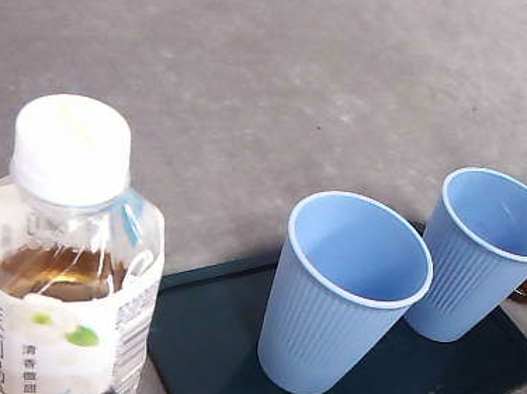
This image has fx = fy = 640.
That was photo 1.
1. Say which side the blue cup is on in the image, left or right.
Right.
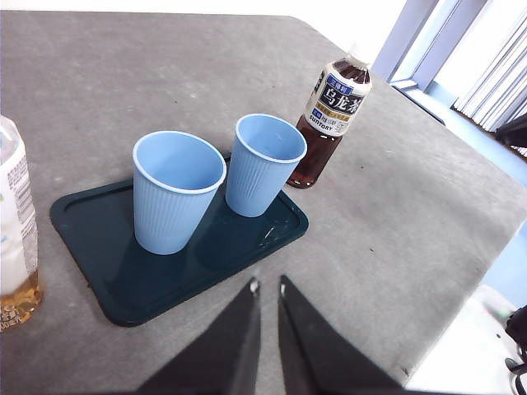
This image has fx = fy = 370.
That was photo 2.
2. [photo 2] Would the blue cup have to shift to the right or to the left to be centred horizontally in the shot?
Right.
